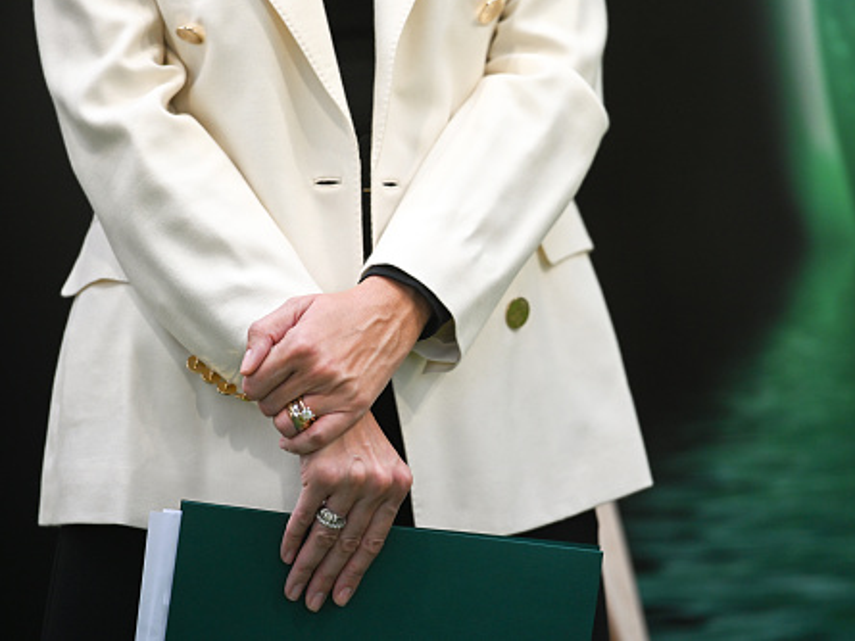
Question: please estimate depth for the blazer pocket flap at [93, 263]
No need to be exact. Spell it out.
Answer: one hundred thirty-nine centimetres

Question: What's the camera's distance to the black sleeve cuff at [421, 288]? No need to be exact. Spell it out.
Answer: one hundred twenty-eight centimetres

